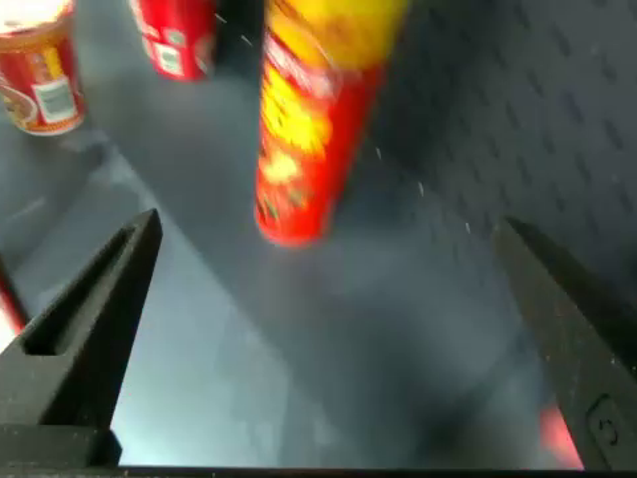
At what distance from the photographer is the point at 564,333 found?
92mm

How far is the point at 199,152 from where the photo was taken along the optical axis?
1.346ft

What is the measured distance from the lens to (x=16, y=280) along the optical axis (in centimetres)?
31.1

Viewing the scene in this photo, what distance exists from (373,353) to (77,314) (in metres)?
0.274

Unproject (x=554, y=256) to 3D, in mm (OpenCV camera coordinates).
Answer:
(54, 4, 103)

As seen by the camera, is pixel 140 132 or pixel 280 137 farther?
pixel 140 132

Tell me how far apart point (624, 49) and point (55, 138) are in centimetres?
43.8

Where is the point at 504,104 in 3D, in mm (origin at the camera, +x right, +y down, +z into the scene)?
(134, -98, 318)

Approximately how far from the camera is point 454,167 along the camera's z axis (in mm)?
385

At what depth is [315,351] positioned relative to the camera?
1.073 feet

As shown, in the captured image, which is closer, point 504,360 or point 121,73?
point 504,360

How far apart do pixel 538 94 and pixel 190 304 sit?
11.34 inches

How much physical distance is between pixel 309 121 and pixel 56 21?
0.223m

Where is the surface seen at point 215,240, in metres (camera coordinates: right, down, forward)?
(-0.087, 0.002, 0.362)

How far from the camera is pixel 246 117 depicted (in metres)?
0.443

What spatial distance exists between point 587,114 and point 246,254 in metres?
0.260

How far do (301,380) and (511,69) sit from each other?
0.261 meters

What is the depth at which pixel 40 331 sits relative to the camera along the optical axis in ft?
0.258

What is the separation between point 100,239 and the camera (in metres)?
0.342

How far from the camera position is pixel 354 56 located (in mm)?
219

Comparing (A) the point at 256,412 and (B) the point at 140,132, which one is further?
(B) the point at 140,132
